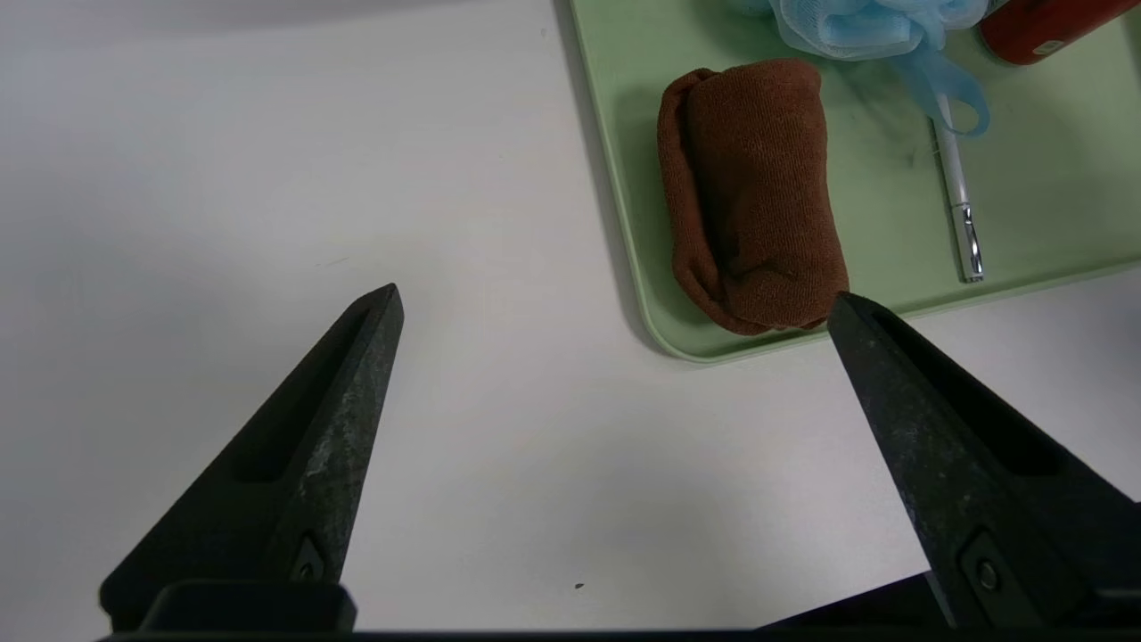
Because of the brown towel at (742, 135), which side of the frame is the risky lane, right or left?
right
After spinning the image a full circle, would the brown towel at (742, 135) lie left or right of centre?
right
